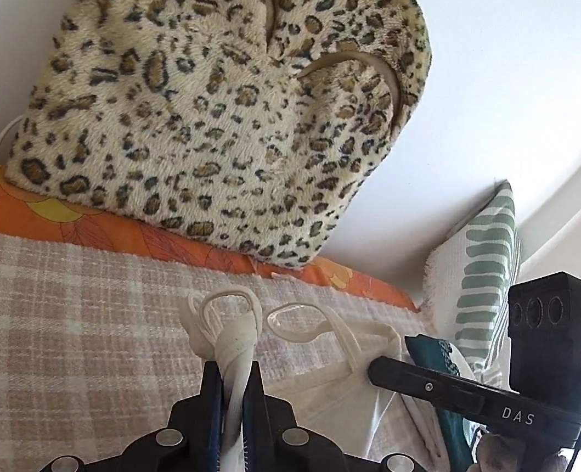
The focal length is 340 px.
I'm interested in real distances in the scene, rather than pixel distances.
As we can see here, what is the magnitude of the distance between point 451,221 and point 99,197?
785mm

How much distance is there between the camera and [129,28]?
0.630 ft

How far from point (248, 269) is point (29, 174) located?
0.239m

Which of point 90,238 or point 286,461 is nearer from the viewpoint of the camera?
point 286,461

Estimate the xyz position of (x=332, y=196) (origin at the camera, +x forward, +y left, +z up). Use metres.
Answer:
(0.378, -0.047, 0.045)

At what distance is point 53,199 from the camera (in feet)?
0.752

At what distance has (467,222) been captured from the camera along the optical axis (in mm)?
838

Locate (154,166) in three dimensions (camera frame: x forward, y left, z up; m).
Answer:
(0.265, 0.112, 0.062)

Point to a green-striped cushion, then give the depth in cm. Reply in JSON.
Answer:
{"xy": [485, 260], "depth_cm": 76.9}

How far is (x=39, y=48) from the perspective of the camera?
7.59 inches

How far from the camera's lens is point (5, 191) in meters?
0.196

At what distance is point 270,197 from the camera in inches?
13.73

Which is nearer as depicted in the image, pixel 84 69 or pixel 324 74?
pixel 84 69

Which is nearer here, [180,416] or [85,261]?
[180,416]

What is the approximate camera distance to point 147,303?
0.229 meters

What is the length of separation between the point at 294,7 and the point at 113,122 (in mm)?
182

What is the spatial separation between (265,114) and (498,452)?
32.5 cm

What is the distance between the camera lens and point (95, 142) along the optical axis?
22.4cm
